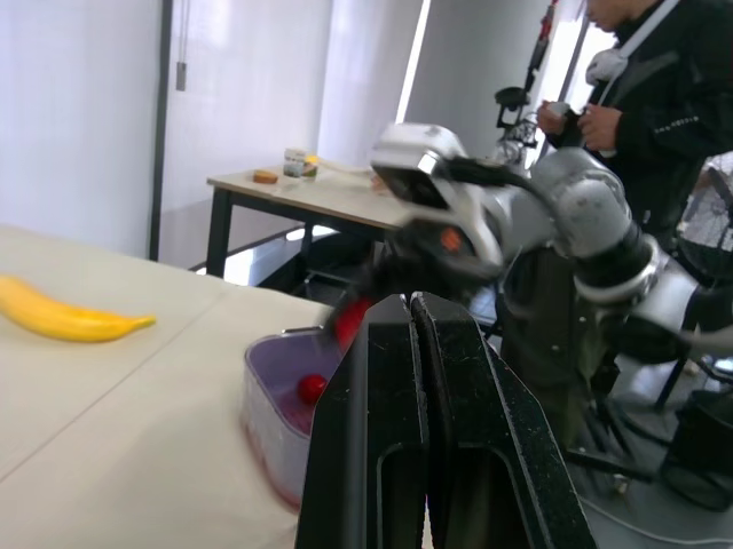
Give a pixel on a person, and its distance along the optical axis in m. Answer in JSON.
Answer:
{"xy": [652, 69], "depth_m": 0.930}

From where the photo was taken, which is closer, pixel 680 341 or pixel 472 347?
pixel 472 347

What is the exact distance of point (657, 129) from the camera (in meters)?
0.913

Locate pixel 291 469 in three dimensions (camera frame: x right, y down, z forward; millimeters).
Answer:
(-54, 137, 315)

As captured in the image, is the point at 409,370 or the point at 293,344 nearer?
the point at 409,370

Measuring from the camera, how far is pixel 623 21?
96.2cm

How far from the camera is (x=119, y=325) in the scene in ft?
1.587

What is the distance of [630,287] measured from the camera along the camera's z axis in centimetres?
33.0

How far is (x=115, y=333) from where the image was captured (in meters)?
0.480

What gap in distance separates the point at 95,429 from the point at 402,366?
1.269ft

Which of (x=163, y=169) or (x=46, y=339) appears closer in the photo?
(x=46, y=339)

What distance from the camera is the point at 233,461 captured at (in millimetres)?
354

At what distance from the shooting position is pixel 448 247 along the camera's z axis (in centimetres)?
23.3

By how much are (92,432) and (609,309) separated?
1.391ft

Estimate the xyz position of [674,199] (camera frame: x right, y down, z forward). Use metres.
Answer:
(0.647, -0.159, 0.940)

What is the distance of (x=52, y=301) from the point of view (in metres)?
0.476

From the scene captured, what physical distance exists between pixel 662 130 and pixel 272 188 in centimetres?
99.5

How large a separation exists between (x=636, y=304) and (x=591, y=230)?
0.075 meters

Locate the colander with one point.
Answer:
(275, 373)
